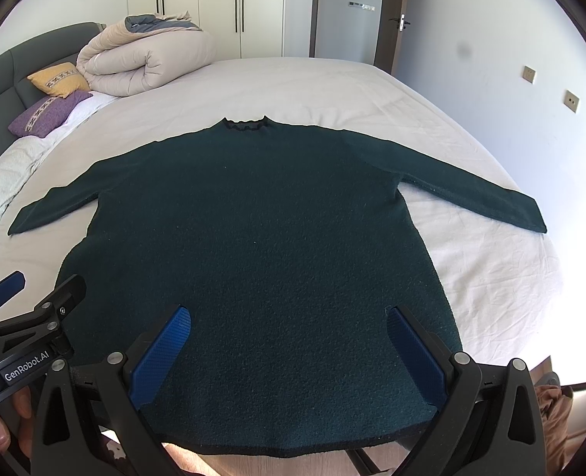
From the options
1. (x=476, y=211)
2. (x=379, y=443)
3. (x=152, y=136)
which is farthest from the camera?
(x=152, y=136)

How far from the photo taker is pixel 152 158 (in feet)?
1.501

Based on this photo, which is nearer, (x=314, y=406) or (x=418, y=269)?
(x=314, y=406)

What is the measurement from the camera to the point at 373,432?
171 millimetres

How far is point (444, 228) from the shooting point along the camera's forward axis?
34.9 centimetres

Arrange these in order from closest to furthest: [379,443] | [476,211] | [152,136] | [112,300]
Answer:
[379,443] → [112,300] → [476,211] → [152,136]

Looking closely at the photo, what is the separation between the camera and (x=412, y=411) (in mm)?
182

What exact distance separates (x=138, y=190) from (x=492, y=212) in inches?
27.67

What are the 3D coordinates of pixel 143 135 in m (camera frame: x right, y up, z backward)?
(-0.510, 0.351, -0.656)

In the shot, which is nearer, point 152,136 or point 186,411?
point 186,411

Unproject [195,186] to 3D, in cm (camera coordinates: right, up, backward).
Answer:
(-16.8, 9.0, -38.7)

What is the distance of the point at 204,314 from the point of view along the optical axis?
9.68 inches

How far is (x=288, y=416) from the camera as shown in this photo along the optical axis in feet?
0.600

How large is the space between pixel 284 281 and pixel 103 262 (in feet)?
0.902

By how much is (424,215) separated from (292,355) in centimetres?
31.0

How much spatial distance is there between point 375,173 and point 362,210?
0.350 ft

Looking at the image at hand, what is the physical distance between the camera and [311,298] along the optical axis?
0.265 metres

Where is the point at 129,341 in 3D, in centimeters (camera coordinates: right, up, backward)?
(-19.1, -11.8, -21.4)

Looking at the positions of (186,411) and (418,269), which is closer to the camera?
(186,411)

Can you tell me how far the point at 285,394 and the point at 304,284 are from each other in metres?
0.126

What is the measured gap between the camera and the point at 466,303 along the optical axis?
0.262 metres

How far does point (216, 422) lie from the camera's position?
0.570ft

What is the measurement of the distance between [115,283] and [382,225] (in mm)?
389
